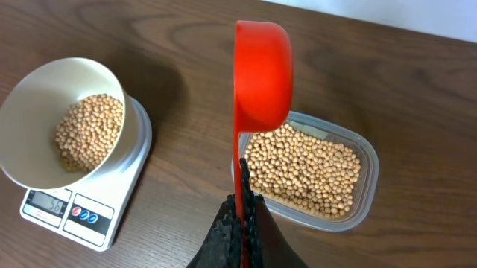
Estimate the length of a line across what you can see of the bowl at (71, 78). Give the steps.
Actual span: about 15.9 cm
Edges: (46, 64), (80, 181)
Span in the image = sqrt((80 - 46)^2 + (181 - 64)^2) = 122 px
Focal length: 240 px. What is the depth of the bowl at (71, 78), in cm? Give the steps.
Depth = focal length * actual span / span in the image = 240 * 15.9 / 122 = 31.3 cm
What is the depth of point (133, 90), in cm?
40.6
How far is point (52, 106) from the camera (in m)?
0.345
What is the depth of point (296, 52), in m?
0.395
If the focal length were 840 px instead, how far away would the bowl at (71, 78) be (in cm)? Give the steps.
Depth = focal length * actual span / span in the image = 840 * 15.9 / 122 = 109.5 cm
